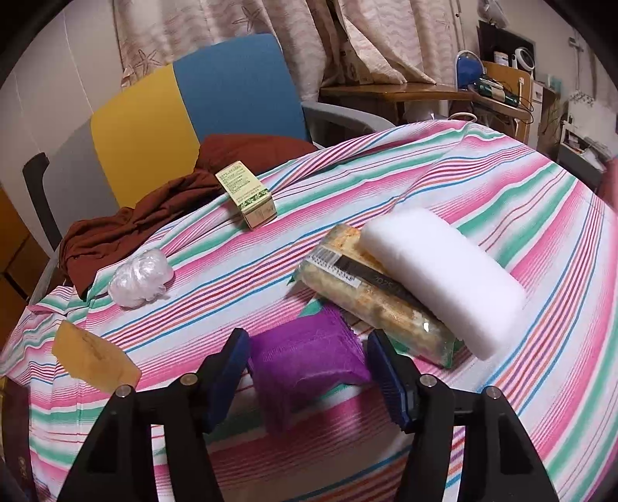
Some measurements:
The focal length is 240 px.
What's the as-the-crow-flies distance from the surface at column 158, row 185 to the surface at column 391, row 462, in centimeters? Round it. approx. 89 cm
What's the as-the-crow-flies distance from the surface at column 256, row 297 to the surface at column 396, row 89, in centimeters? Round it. approx. 83 cm
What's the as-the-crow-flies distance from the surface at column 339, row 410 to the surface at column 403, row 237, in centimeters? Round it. approx. 9 cm
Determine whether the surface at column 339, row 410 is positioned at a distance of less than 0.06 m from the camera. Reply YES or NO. NO
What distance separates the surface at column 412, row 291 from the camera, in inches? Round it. approx. 4 in
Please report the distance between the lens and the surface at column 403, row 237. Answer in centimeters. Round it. approx. 12 cm
